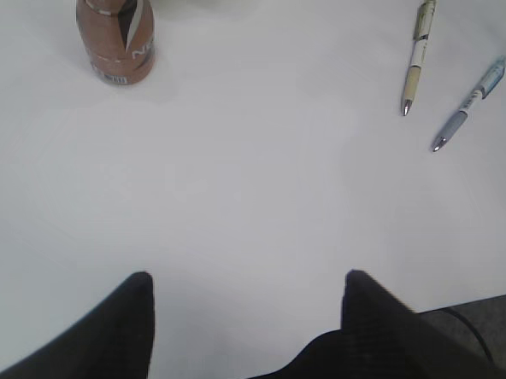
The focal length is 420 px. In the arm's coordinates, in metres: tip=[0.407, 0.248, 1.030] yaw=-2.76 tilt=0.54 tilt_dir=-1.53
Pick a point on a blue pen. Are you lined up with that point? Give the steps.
Blue pen: at (470, 105)
Spot straight below the gripper: (186, 264)
Error right in the picture ≈ 0.301 m
Error up in the picture ≈ 0.171 m
Picture right, in the arm's axes = (cos(yaw), sin(yaw)) = (cos(-2.76), sin(-2.76)) = (-0.928, -0.372)
Picture up, in the arm's axes = (-sin(yaw), cos(yaw)) = (0.372, -0.928)
Move = error right × picture right + error up × picture up = 0.301 × (-0.928, -0.372) + 0.171 × (0.372, -0.928) = (-0.216, -0.271) m
Goal = tip + move = (0.407, 0.248) + (-0.216, -0.271) = (0.191, -0.023) m
Distance to move = √((-0.216)² + (-0.271)²) = 0.347 m
Lined up (within 0.02 m)? 0.347 ≥ 0.02, so no
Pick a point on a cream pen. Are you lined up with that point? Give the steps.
Cream pen: at (418, 53)
Spot straight below the gripper: (186, 264)
Error right in the picture ≈ 0.241 m
Error up in the picture ≈ 0.224 m
Picture right, in the arm's axes = (cos(yaw), sin(yaw)) = (cos(-2.76), sin(-2.76)) = (-0.928, -0.372)
Picture up, in the arm's axes = (-sin(yaw), cos(yaw)) = (0.372, -0.928)
Move = error right × picture right + error up × picture up = 0.241 × (-0.928, -0.372) + 0.224 × (0.372, -0.928) = (-0.140, -0.298) m
Goal = tip + move = (0.407, 0.248) + (-0.140, -0.298) = (0.267, -0.050) m
Distance to move = √((-0.140)² + (-0.298)²) = 0.329 m
Lined up (within 0.02 m)? 0.329 ≥ 0.02, so no
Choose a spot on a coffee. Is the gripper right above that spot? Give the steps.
Coffee: at (117, 42)
Spot straight below the gripper: (186, 264)
Error right in the picture ≈ -0.059 m
Error up in the picture ≈ 0.164 m
Picture right, in the arm's axes = (cos(yaw), sin(yaw)) = (cos(-2.76), sin(-2.76)) = (-0.928, -0.372)
Picture up, in the arm's axes = (-sin(yaw), cos(yaw)) = (0.372, -0.928)
Move = error right × picture right + error up × picture up = -0.059 × (-0.928, -0.372) + 0.164 × (0.372, -0.928) = (0.116, -0.130) m
Goal = tip + move = (0.407, 0.248) + (0.116, -0.130) = (0.523, 0.118) m
Distance to move = √(0.116² + (-0.130)²) = 0.174 m
Lined up (within 0.02 m)? 0.174 ≥ 0.02, so no
